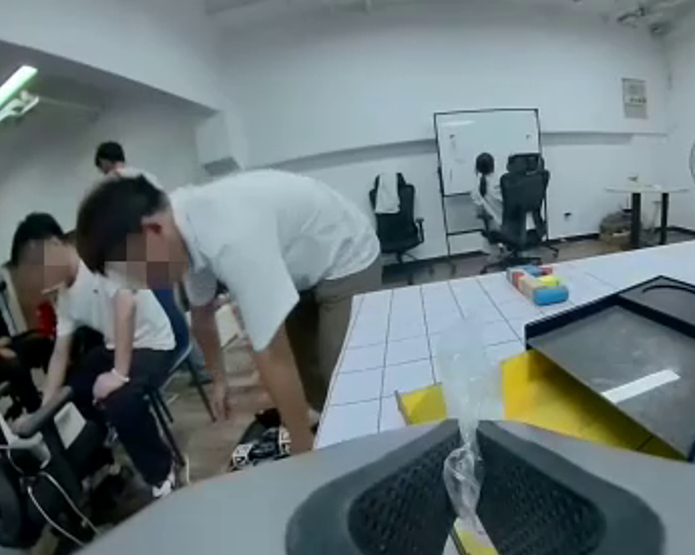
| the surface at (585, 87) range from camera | 2.482 metres |
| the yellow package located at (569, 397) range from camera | 0.243 metres |
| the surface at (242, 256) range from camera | 0.713 metres |
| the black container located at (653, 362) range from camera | 0.170 metres |
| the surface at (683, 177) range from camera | 2.221 metres |
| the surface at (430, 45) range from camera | 2.758 metres |
